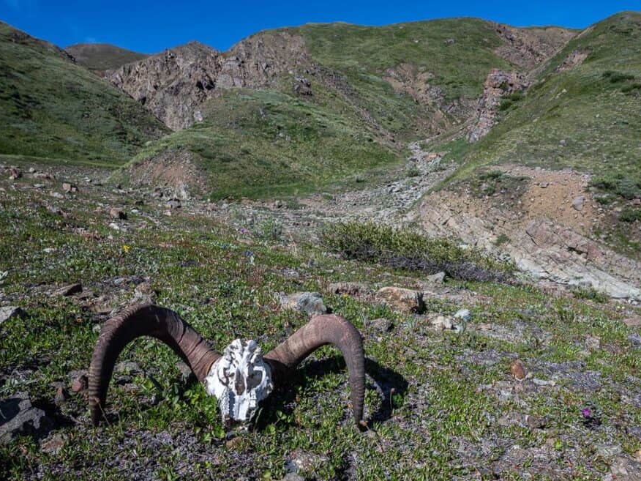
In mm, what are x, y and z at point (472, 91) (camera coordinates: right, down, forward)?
(29027, -28367, 74764)

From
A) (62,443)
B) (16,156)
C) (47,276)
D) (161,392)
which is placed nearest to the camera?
(62,443)

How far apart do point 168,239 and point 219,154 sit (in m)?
23.8

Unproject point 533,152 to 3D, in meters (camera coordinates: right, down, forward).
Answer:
(12.98, -5.34, 23.67)

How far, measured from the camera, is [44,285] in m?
7.90

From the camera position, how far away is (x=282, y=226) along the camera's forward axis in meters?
20.8

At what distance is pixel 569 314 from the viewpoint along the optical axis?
9.70 m

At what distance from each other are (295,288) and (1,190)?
14.9 metres

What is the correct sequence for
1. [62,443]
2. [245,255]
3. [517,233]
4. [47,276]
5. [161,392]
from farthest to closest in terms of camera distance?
1. [517,233]
2. [245,255]
3. [47,276]
4. [161,392]
5. [62,443]

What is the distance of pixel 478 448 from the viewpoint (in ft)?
15.4

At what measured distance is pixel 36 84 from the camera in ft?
236

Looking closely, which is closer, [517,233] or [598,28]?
[517,233]

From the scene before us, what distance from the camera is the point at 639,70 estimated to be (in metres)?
32.7

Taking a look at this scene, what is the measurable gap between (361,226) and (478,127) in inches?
1095

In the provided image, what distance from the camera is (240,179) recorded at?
32.7 meters

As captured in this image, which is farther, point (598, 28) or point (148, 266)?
point (598, 28)

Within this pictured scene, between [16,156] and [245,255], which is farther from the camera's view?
[16,156]

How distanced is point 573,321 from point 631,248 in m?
8.80

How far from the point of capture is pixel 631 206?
16.8 metres

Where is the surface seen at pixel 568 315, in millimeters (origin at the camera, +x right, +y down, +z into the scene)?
(6176, 1852, 9641)

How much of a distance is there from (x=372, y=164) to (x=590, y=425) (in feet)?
122

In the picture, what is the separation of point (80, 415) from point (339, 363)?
3.27 meters

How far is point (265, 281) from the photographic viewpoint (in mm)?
9714
